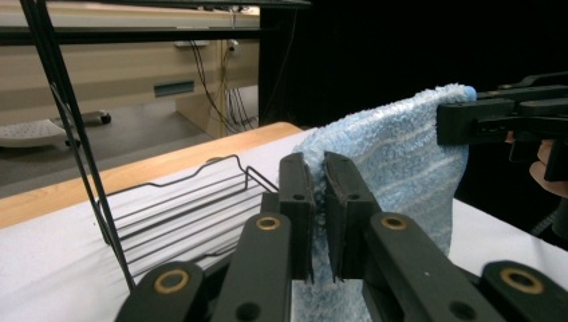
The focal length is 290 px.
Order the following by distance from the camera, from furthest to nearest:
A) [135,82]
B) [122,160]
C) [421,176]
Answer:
[122,160] > [135,82] > [421,176]

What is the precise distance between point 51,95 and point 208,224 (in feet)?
3.952

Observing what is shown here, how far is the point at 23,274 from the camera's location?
0.296 m

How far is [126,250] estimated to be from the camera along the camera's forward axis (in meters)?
0.335

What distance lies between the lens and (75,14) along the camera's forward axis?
1072mm

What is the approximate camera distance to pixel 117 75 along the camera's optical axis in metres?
1.300

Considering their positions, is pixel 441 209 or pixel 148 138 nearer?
pixel 441 209

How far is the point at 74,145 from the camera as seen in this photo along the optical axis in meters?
0.279

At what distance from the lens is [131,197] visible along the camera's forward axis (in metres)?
0.410

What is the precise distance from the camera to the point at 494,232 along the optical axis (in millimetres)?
424

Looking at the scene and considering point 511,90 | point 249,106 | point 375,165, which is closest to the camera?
point 375,165

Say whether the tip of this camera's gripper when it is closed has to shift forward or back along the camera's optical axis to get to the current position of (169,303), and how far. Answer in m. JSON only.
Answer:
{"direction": "back", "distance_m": 0.064}

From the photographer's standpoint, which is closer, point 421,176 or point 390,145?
point 390,145

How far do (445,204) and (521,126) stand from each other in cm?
5.9

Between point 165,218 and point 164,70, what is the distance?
4.101ft

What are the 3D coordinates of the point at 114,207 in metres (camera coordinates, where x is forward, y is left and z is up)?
(0.391, 0.230, -0.062)

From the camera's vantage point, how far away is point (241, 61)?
1687 millimetres

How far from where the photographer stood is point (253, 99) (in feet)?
6.789

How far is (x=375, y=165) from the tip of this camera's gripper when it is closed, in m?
0.038

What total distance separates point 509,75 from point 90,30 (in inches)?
50.96

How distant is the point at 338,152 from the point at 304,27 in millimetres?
1435

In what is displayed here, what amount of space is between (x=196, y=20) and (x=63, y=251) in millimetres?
1335

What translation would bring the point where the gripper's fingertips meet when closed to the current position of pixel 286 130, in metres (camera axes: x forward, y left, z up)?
(0.584, 0.006, 0.080)

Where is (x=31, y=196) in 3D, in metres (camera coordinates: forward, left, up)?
(0.420, 0.368, -0.051)

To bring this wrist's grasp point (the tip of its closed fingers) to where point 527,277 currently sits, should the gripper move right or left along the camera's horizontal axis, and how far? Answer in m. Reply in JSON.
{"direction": "right", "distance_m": 0.035}

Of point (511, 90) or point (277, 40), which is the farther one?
point (277, 40)

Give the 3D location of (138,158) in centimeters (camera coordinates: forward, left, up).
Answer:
(157.2, 79.1, 1.2)
